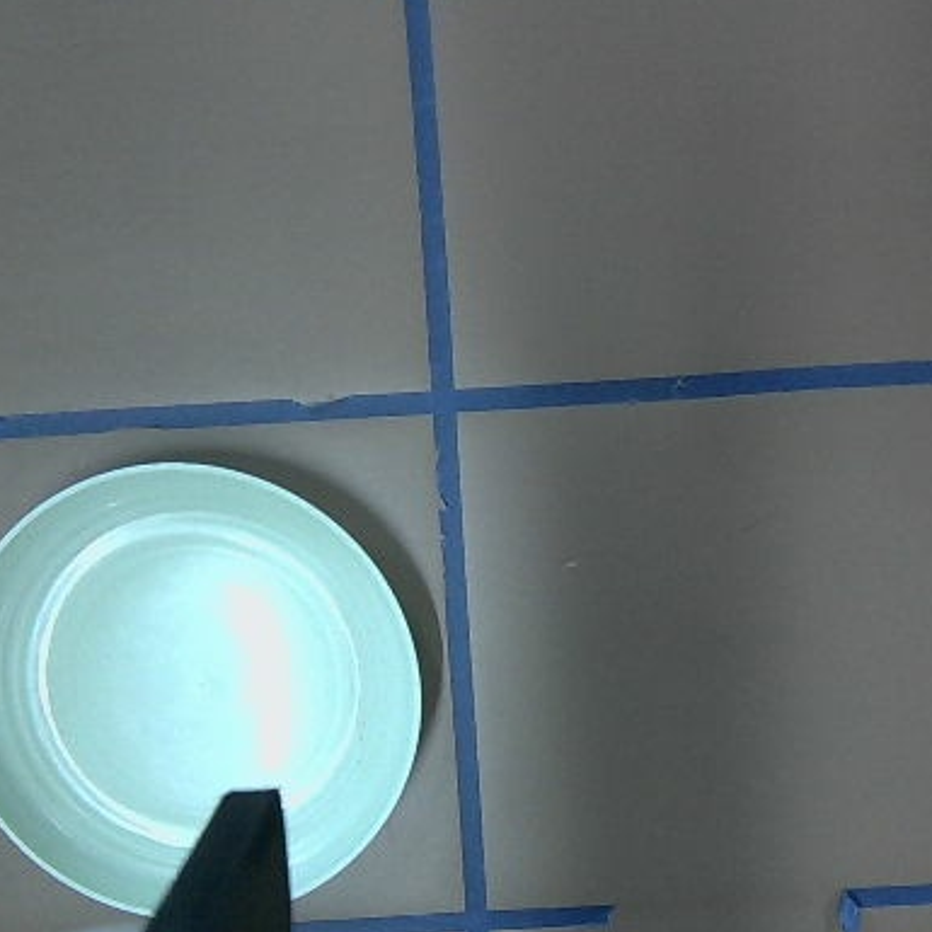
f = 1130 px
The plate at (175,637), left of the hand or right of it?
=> Left.
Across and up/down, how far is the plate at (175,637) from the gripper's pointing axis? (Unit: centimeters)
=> 17.8 cm left, then 7.1 cm down.
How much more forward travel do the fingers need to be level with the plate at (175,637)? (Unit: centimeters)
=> 32.1 cm.
